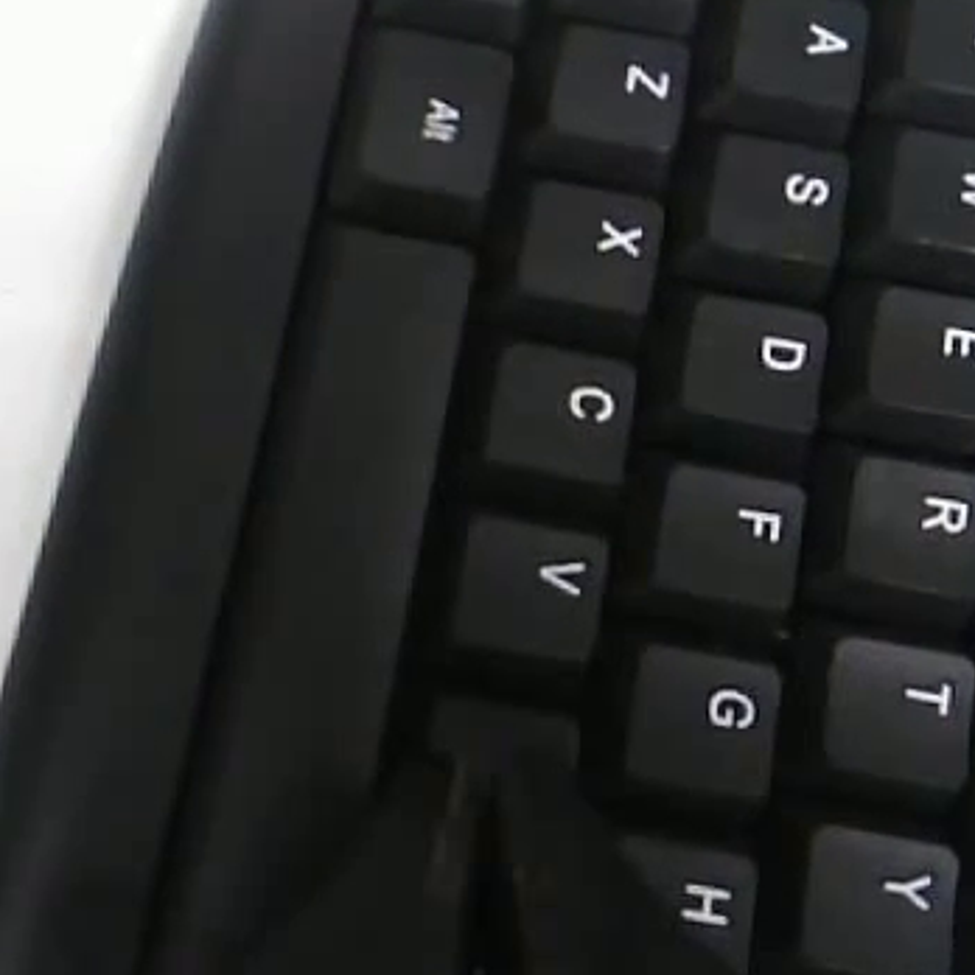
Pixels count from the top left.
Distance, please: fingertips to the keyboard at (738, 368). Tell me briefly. About 6 centimeters.
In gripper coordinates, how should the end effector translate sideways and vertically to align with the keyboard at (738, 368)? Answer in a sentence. Shift 3 centimeters to the right and 4 centimeters up.
